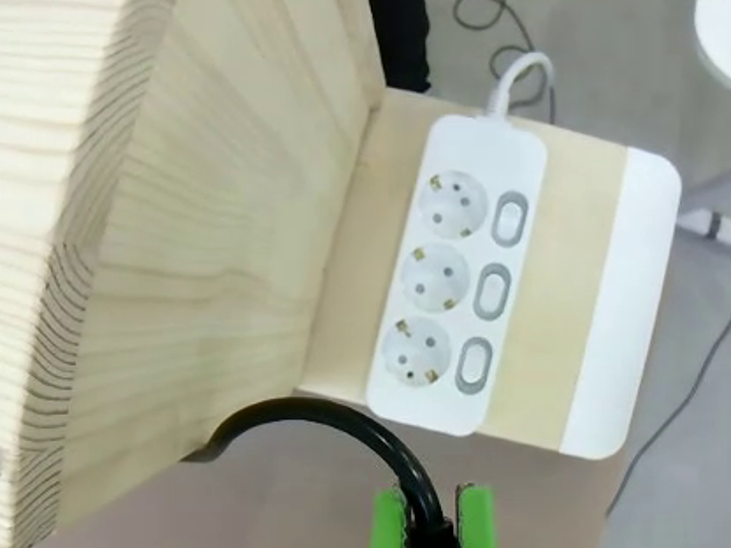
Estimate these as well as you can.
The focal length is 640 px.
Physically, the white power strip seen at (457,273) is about 18 cm in length.
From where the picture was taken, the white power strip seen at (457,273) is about 35 cm away.
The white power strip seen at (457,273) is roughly 7 cm across.
